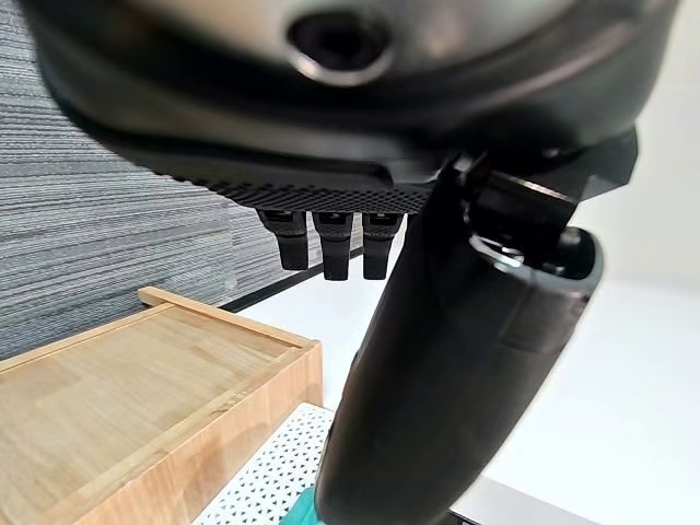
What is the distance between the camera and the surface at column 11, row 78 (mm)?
approximately 461 millimeters

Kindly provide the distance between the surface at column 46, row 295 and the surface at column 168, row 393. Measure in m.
approximately 0.348 meters

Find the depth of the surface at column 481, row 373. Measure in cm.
approximately 6.7 centimeters

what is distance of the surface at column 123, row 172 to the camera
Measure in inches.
approximately 24.3 inches

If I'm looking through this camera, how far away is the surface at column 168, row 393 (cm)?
approximately 41.2 centimeters

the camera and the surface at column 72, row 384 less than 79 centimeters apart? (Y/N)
Y

